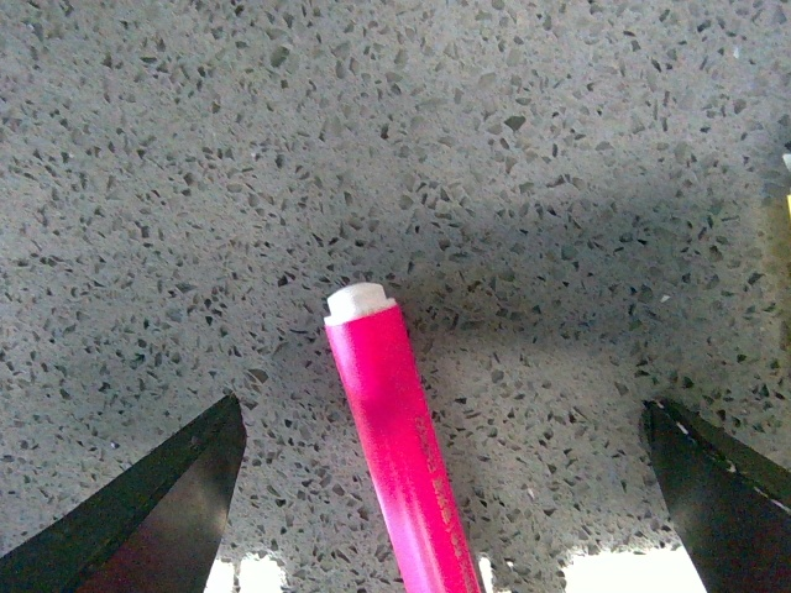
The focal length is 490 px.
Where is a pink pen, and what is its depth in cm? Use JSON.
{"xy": [366, 330], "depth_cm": 9.1}
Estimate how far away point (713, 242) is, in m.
0.093
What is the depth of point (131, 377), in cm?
11.1
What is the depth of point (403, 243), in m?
0.100
